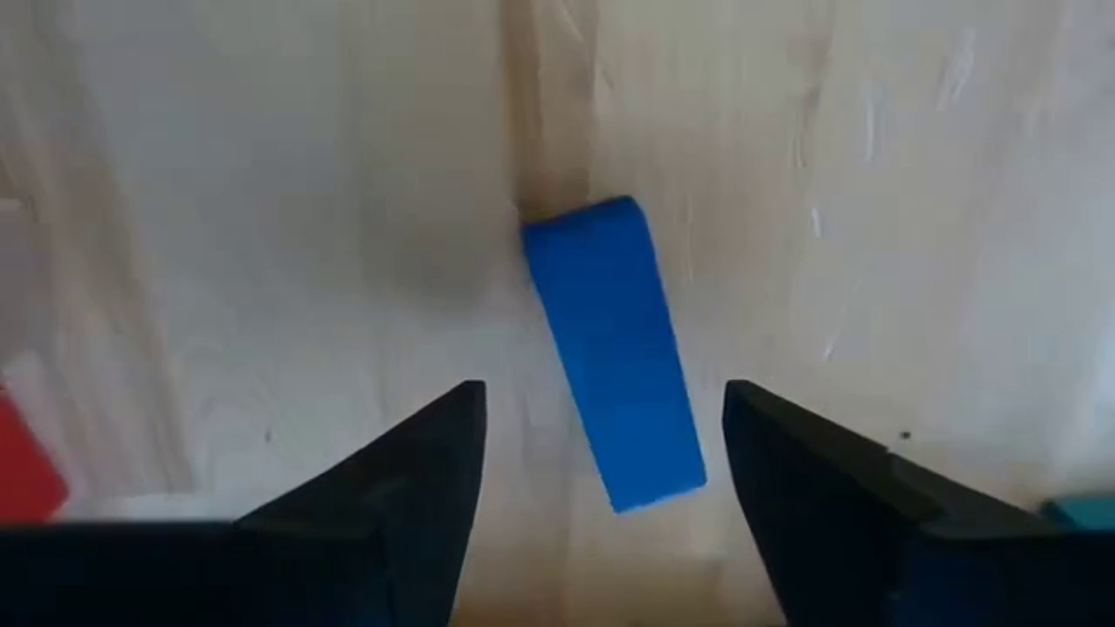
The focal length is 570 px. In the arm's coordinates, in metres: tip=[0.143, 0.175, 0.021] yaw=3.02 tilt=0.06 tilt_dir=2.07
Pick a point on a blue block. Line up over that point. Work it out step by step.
Blue block: pixel (614, 354)
Going straight down, the gripper lands at: (605, 371)
Offset right in the picture ≈ 0.002 m
Offset up in the picture ≈ 0.004 m
Picture right, in the arm's axes = (cos(yaw), sin(yaw)) = (cos(3.02), sin(3.02)) = (-0.993, 0.121)
Picture up, in the arm's axes = (-sin(yaw), cos(yaw)) = (-0.121, -0.993)
Move = offset right × picture right + offset up × picture up = 0.002 × (-0.993, 0.121) + 0.004 × (-0.121, -0.993) = (-0.002, -0.004) m
Target = tip + move = (0.143, 0.175) + (-0.002, -0.004) = (0.141, 0.171) m
Length of the move = √((-0.002)² + (-0.004)²) = 0.004 m
Lined up already (within 0.02 m)? 0.004 < 0.02, so yes
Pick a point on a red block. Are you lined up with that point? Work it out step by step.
Red block: pixel (27, 462)
Going straight down, the gripper lands at: (605, 371)
Offset right in the picture ≈ -0.131 m
Offset up in the picture ≈ -0.021 m
Picture right, in the arm's axes = (cos(yaw), sin(yaw)) = (cos(3.02), sin(3.02)) = (-0.993, 0.121)
Picture up, in the arm's axes = (-sin(yaw), cos(yaw)) = (-0.121, -0.993)
Move = offset right × picture right + offset up × picture up = -0.131 × (-0.993, 0.121) + (-0.021) × (-0.121, -0.993) = (0.133, 0.005) m
Target = tip + move = (0.143, 0.175) + (0.133, 0.005) = (0.276, 0.180) m
Length of the move = √(0.133² + 0.005²) = 0.133 m
Lined up (within 0.02 m)? 0.133 ≥ 0.02, so no
